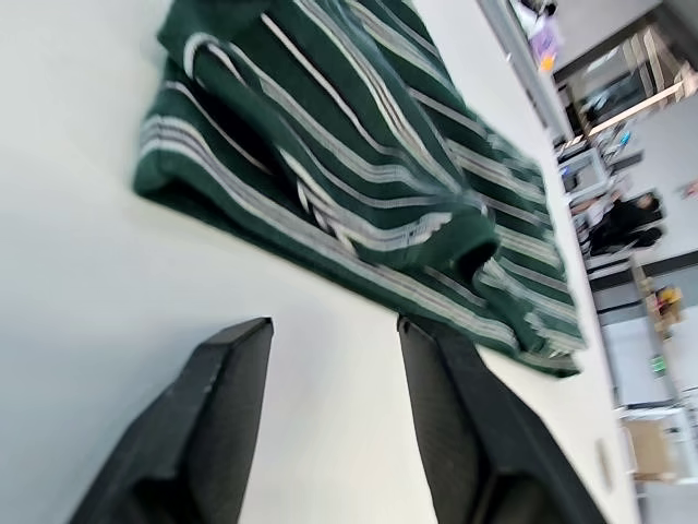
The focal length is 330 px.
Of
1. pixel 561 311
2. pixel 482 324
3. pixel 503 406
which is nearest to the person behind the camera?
pixel 503 406

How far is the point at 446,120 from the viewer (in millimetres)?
248

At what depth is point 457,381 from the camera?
64mm

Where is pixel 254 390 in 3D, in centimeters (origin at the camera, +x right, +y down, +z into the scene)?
(-2.3, 2.7, 8.3)

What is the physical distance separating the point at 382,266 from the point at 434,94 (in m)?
0.169

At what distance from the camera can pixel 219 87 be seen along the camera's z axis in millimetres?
102

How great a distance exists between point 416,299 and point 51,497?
0.141 meters

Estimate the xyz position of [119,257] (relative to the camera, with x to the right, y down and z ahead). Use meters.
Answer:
(-0.060, -0.007, 0.088)

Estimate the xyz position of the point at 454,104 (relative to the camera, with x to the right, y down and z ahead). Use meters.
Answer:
(0.081, -0.137, 0.252)

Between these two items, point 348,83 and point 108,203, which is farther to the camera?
point 348,83

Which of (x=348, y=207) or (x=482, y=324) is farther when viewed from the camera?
(x=482, y=324)

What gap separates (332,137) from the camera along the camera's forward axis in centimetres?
14.8

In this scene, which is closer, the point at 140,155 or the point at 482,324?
the point at 140,155

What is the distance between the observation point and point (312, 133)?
5.50 inches

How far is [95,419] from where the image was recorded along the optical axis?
78 millimetres

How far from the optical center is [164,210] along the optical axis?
0.312 feet

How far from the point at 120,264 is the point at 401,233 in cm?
10.8

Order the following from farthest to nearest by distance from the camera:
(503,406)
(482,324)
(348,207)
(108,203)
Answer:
1. (482,324)
2. (348,207)
3. (108,203)
4. (503,406)

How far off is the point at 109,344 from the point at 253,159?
0.070 meters

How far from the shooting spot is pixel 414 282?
0.165 meters

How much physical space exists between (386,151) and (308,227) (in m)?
0.073

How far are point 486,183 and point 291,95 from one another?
0.613 ft

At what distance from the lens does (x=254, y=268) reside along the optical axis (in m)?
0.109
